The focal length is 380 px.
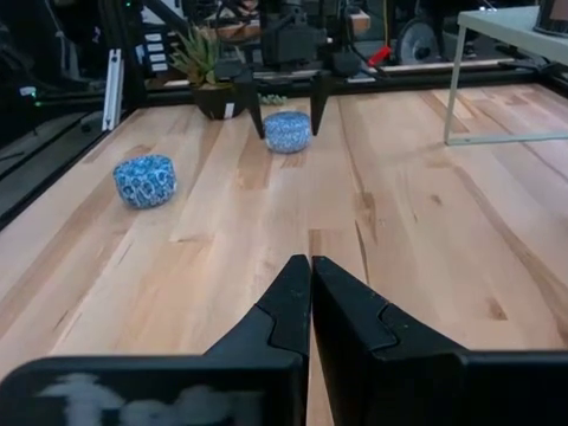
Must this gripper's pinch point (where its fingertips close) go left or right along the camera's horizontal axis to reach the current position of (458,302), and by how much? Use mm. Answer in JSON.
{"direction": "right", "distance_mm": 113}

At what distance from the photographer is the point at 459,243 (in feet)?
1.06

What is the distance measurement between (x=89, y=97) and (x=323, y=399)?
0.74 meters

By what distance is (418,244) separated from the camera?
1.072ft

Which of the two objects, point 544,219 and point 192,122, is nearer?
point 544,219

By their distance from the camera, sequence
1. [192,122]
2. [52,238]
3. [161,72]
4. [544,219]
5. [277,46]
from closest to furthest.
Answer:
[544,219] → [52,238] → [277,46] → [192,122] → [161,72]

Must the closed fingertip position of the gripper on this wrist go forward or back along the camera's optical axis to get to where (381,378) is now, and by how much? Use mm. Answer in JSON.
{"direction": "back", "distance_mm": 52}

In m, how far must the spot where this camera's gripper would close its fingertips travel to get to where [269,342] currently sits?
0.05

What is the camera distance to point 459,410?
38 millimetres

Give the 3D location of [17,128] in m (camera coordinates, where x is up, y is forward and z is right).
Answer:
(0.161, 0.719, -0.508)

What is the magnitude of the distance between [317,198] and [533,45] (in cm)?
22.0

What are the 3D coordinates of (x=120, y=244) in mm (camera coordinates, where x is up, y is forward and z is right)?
(-29, 357, -153)

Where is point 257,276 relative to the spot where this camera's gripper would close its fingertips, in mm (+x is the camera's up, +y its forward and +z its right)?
(-32, 197, -31)

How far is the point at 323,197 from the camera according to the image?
1.320 ft

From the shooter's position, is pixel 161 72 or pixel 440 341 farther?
pixel 161 72

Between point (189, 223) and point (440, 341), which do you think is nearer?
point (440, 341)

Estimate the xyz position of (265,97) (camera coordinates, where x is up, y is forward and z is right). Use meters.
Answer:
(0.207, 0.687, -0.033)

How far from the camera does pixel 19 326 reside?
0.909 feet

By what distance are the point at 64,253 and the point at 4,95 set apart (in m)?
0.53

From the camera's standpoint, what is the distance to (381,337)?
0.06 meters

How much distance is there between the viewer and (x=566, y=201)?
364mm

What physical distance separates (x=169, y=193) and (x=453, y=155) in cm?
33.6

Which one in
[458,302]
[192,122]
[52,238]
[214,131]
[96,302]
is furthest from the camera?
[192,122]

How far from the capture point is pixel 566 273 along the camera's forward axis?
284 mm

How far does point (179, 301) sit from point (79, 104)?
0.63 metres

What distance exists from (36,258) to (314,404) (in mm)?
283

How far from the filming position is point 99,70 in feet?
2.48
